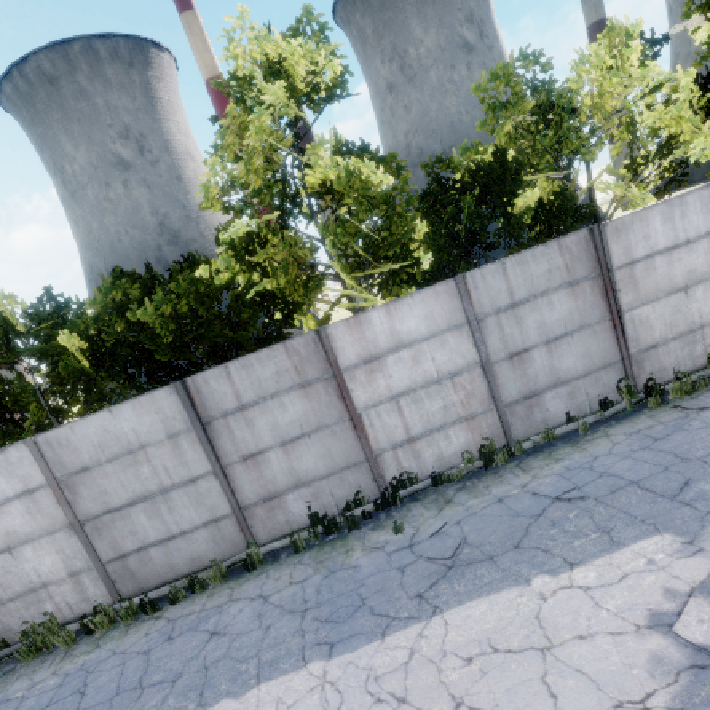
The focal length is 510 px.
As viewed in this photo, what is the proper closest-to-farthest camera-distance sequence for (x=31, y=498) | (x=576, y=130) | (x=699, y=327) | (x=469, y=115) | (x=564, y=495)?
(x=564, y=495) < (x=31, y=498) < (x=699, y=327) < (x=576, y=130) < (x=469, y=115)

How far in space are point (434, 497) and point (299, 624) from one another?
3.64m

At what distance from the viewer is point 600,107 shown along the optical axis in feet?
60.5

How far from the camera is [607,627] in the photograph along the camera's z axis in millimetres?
5087

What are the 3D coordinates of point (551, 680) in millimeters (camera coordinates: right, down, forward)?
(1968, 3263, 4701)

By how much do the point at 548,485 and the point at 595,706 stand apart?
14.3 feet

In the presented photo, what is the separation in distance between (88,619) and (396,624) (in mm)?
6440

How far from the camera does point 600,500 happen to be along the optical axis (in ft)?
24.5

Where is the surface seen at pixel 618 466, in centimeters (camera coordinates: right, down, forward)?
(443, 190, 826)

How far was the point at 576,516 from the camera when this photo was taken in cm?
730

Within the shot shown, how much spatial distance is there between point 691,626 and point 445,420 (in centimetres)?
609

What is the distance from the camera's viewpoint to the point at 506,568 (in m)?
6.68

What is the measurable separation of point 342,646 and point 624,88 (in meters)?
18.3

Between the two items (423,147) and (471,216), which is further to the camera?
(423,147)

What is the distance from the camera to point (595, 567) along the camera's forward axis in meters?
6.07

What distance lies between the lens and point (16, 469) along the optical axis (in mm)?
9612

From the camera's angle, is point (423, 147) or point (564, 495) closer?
point (564, 495)

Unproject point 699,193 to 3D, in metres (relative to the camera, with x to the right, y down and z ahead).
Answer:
(6.86, -3.13, 10.33)

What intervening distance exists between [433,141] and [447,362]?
74623 mm

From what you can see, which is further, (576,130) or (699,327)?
(576,130)

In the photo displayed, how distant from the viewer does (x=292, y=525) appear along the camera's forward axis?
1028 centimetres

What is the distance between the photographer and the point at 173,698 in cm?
654

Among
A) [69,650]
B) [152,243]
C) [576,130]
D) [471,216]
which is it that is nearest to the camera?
[69,650]
